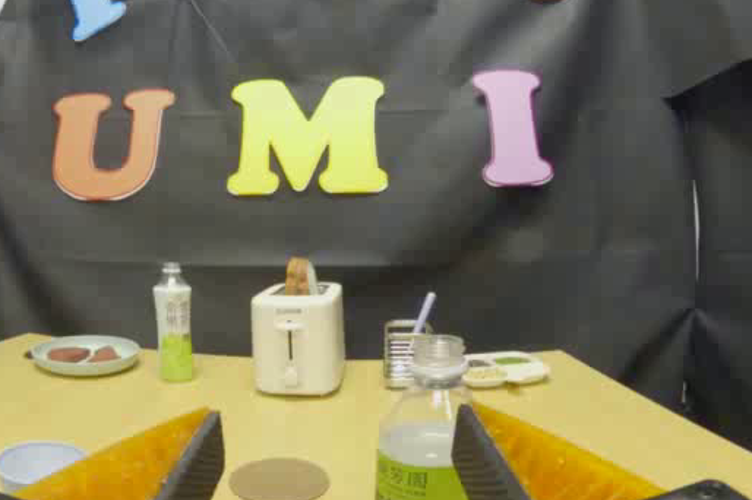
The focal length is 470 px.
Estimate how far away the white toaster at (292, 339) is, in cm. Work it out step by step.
Real size: about 13.2 cm
Endpoints: (253, 342), (343, 337)
Size in pixels = sqrt((343 - 253)^2 + (342 - 337)^2) = 90 px
Distance from the camera = focal length * real size / size in pixels = 470 * 13.2 / 90 = 68.9 cm
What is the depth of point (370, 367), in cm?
83.2
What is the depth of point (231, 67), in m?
0.99
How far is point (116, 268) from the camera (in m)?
0.93
